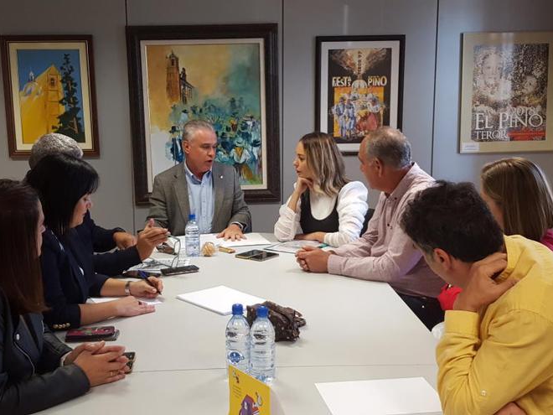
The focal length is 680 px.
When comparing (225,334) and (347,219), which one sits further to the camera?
(347,219)

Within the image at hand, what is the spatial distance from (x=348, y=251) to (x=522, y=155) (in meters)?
2.35

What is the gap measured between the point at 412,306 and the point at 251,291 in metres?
0.75

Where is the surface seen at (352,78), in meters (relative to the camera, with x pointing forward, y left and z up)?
(5.00, -0.55, 0.94)

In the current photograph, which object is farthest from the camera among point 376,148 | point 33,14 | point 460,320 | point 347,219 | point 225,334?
point 33,14

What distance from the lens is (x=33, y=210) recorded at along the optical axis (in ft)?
5.75

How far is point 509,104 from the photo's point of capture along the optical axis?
511 cm

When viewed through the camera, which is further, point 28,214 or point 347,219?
point 347,219

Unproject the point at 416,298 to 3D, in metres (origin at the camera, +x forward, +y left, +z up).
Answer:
(3.12, -0.64, -0.42)

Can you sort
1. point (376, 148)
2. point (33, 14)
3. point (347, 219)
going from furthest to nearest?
point (33, 14)
point (347, 219)
point (376, 148)

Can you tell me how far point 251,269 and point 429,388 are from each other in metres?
1.51

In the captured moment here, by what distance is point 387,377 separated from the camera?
6.62ft

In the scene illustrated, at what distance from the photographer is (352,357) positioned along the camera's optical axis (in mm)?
2171

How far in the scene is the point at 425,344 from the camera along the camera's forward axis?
7.49 ft

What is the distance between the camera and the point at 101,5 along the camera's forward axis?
188 inches

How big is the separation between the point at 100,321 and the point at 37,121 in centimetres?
280

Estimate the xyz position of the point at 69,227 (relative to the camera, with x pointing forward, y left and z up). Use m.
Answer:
(2.53, 0.78, -0.08)

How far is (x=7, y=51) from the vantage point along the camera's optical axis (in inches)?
186

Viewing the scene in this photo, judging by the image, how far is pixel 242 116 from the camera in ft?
16.4

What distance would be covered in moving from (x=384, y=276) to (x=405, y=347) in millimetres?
807

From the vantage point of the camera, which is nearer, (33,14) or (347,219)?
(347,219)

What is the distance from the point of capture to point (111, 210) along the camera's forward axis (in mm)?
5031

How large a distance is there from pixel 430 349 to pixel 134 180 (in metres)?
3.22
